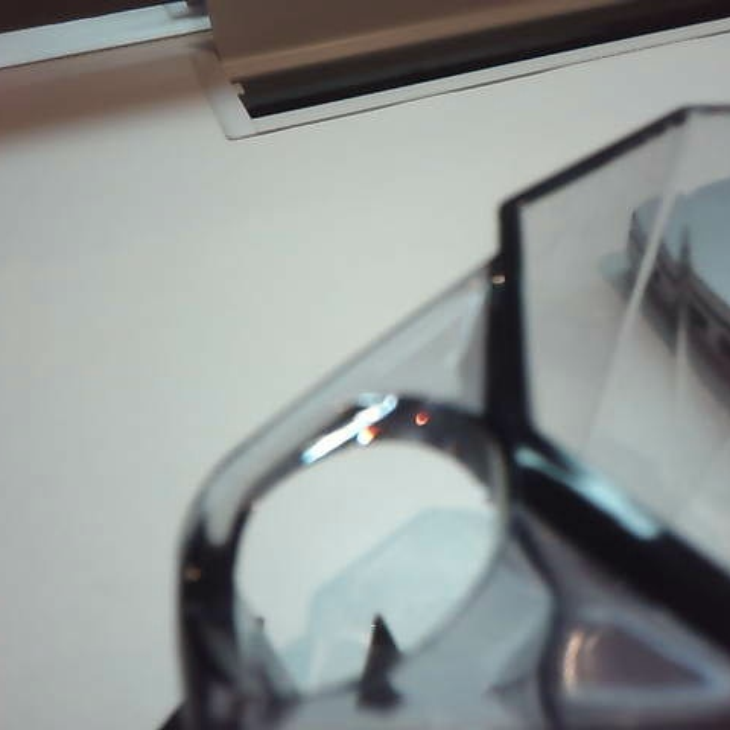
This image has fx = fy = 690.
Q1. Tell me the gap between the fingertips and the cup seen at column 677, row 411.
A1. The fingertips are 4.9 inches from the cup seen at column 677, row 411.

